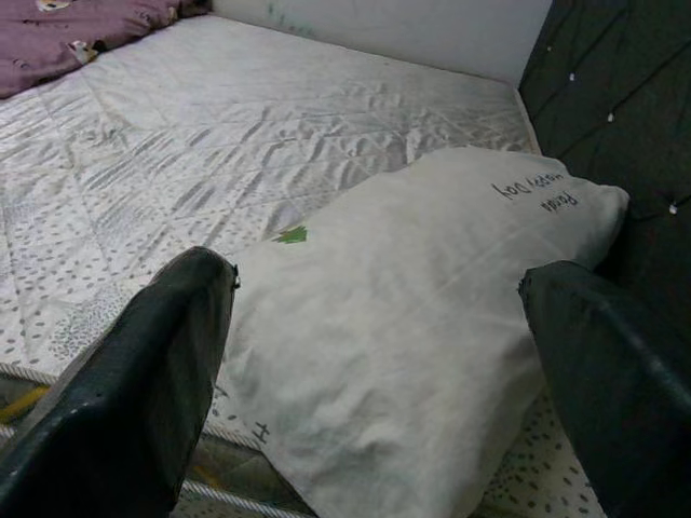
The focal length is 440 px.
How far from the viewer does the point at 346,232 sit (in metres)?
0.448

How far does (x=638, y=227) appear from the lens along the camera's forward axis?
0.607 meters

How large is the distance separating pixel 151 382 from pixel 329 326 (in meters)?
0.314

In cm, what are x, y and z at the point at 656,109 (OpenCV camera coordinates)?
(44.7, -21.0, 63.0)

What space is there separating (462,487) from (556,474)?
0.660 feet

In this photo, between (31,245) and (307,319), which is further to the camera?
(31,245)

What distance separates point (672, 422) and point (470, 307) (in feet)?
1.109

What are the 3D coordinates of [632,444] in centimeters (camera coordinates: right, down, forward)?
(4.4, 2.9, 6.8)

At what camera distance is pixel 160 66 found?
3.501ft

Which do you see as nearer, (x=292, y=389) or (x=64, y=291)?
(x=292, y=389)

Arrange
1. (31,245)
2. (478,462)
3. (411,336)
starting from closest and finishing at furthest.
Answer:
(478,462)
(411,336)
(31,245)

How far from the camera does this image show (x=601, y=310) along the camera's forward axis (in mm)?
75

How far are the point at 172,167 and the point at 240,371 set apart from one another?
481mm

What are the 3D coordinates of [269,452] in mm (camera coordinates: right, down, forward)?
(-66, 174, 390)

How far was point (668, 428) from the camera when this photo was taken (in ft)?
0.200

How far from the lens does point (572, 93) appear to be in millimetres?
929

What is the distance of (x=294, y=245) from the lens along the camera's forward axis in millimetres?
450

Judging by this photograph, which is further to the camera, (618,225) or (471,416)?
(618,225)

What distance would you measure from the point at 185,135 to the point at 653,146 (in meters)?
0.774

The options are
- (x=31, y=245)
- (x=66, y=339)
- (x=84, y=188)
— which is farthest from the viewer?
(x=84, y=188)

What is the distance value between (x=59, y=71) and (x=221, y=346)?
110.4 centimetres

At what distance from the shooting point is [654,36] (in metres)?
0.680

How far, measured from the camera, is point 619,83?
2.458ft
